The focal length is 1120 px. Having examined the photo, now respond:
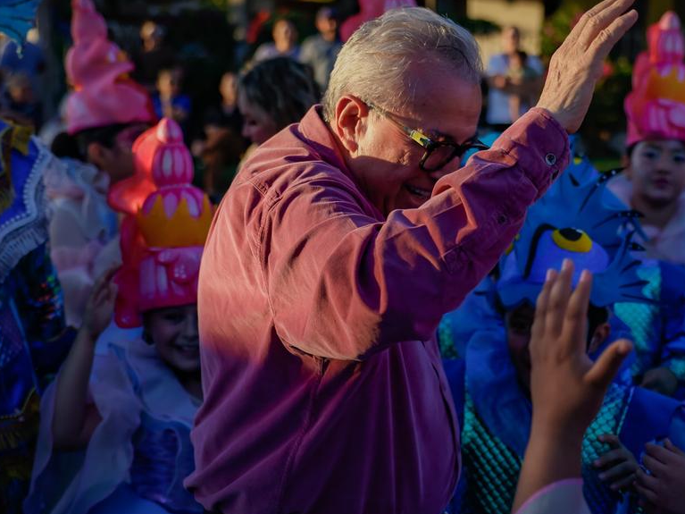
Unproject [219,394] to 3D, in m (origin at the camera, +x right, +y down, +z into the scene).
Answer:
(-0.24, 0.26, 2.18)

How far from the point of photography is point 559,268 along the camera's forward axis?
3258 millimetres

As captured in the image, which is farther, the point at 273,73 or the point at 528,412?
the point at 273,73

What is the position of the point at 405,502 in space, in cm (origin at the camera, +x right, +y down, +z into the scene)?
(12, 46, 211)

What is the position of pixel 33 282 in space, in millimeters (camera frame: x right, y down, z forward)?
(-921, 75, 3435)

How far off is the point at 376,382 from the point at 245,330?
257mm

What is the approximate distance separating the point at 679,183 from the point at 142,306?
8.04 feet

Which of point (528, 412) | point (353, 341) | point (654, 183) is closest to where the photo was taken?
point (353, 341)

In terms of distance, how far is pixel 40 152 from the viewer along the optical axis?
3481 millimetres

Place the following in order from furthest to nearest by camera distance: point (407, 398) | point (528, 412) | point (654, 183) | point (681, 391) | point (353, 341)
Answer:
point (654, 183), point (681, 391), point (528, 412), point (407, 398), point (353, 341)

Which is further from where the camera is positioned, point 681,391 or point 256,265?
point 681,391

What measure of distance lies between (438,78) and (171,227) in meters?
1.99

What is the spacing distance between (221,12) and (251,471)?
1960 cm

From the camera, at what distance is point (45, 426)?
11.4 feet

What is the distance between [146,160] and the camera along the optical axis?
4.05 metres

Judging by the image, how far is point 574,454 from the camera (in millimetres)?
1722

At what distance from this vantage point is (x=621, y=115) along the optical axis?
1703cm

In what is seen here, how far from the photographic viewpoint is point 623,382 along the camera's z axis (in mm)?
3199

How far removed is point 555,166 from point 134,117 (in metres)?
3.69

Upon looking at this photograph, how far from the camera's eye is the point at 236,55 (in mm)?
19203

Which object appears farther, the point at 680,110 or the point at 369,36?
the point at 680,110

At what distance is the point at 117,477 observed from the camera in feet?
11.5

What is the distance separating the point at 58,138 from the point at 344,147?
4.00m
